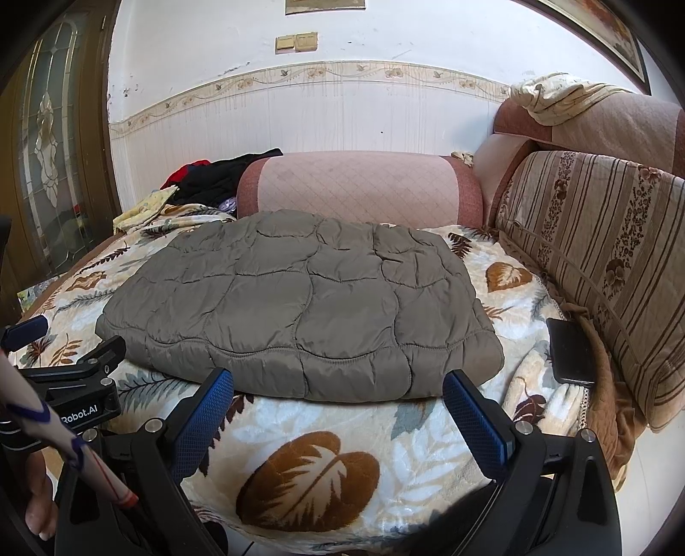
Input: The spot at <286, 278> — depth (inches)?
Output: 11.8 inches
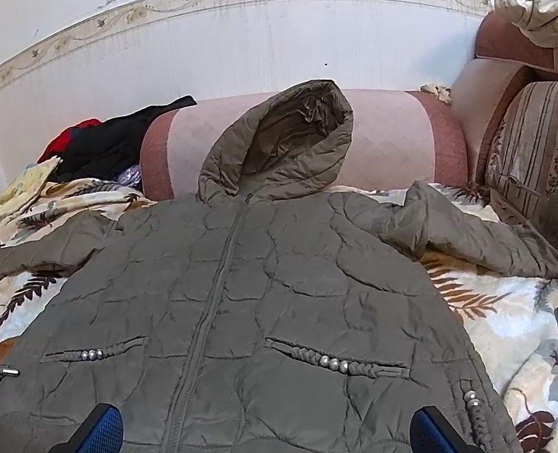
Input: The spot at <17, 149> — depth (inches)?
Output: 43.7 inches
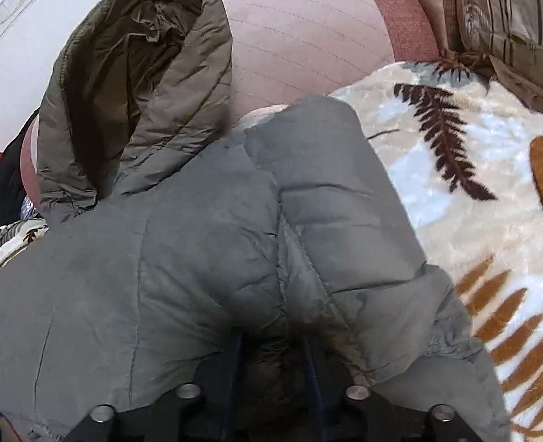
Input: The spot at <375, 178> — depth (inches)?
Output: 5.8 inches
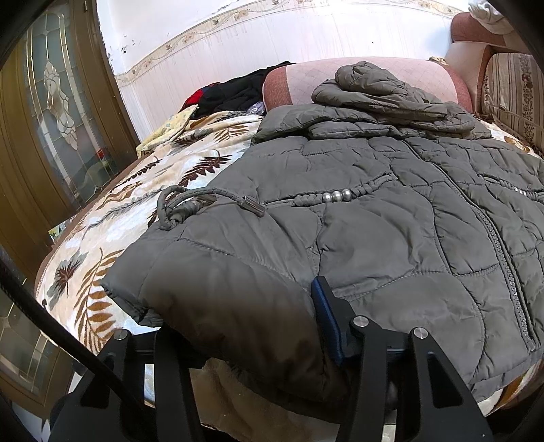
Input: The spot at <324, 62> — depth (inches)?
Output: 21.9 inches
